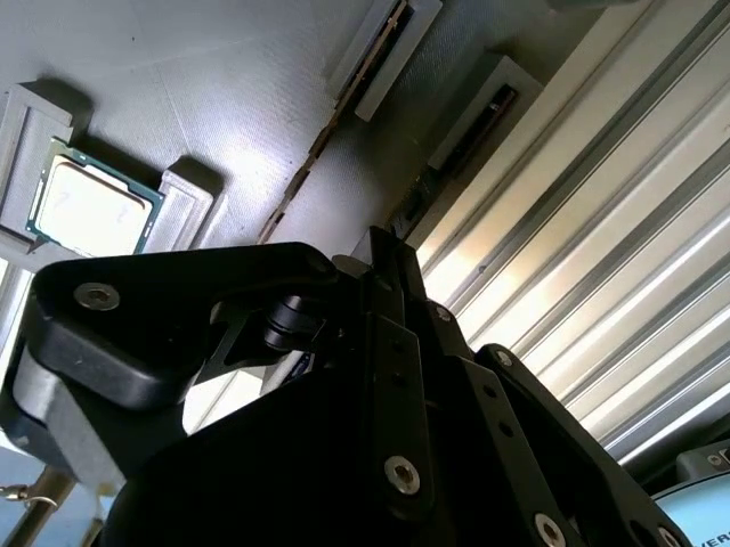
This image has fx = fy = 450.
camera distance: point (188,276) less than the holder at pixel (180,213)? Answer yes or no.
yes
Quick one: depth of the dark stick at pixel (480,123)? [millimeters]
134 millimeters, roughly.
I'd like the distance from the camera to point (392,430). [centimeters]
It's 6.8 centimeters away.
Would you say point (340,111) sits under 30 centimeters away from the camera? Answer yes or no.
yes
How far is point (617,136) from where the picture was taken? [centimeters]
It's about 15.6 centimeters away.
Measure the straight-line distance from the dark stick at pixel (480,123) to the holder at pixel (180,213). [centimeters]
Around 10.2 centimeters.
